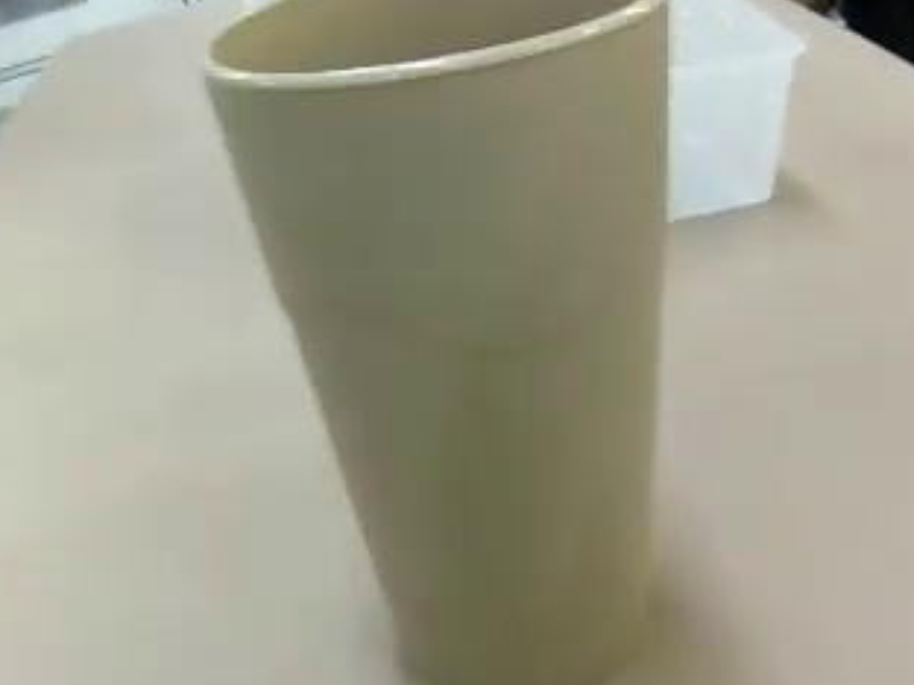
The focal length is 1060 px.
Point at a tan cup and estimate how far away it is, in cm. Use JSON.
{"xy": [467, 323], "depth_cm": 17.8}
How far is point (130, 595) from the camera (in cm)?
31.0
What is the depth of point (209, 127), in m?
0.645
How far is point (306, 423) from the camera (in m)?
0.365
